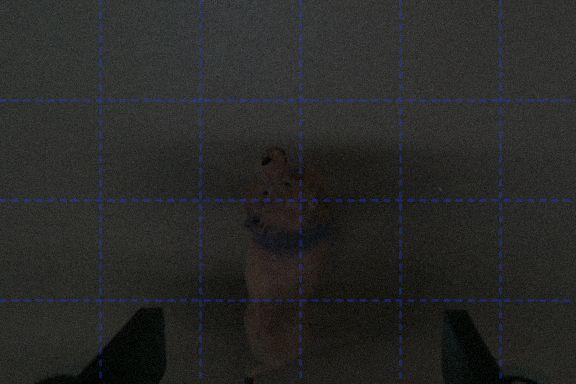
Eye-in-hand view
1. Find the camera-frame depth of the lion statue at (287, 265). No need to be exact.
approx. 18 centimeters
